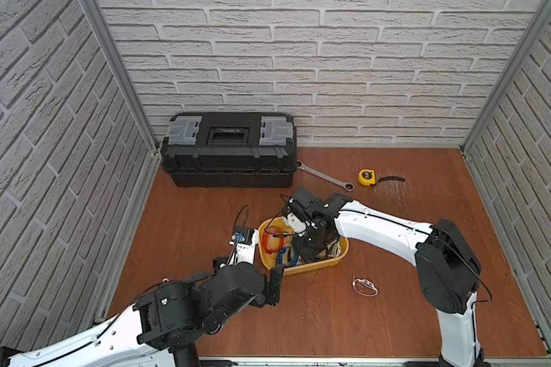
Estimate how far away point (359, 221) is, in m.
0.612
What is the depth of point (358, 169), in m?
1.157
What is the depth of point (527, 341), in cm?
81.6
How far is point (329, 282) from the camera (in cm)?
90.6
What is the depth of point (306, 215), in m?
0.721
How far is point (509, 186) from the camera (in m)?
1.030
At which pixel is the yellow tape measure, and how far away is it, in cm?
(366, 176), 110.9 cm
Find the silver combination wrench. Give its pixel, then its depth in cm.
(349, 186), 111.0 cm
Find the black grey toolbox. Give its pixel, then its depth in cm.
(235, 149), 97.6 cm
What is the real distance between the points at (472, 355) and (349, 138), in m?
0.804
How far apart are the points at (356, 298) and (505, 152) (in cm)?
67.3
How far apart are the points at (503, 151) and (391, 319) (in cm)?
65.6
